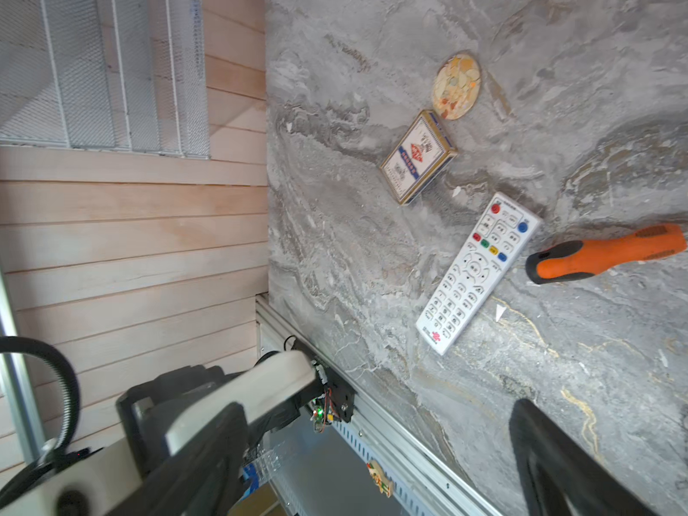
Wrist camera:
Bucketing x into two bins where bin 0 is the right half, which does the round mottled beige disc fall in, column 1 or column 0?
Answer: Column 0
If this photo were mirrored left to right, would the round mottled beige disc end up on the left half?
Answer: Yes
